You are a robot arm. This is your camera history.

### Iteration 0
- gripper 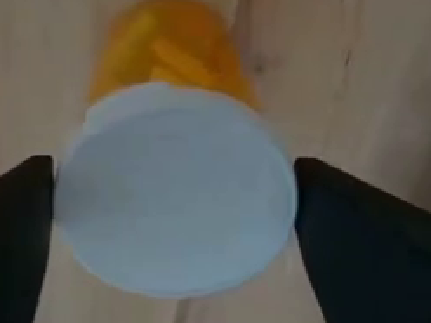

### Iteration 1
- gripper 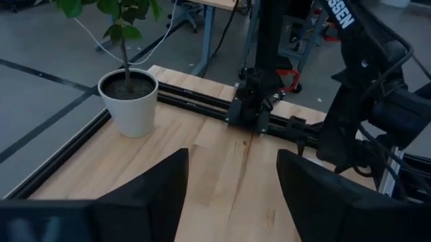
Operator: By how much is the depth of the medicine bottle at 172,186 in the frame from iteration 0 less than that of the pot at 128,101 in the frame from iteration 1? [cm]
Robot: 36.3 centimeters
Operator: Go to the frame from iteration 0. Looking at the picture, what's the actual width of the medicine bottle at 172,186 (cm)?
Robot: 3.9 centimeters
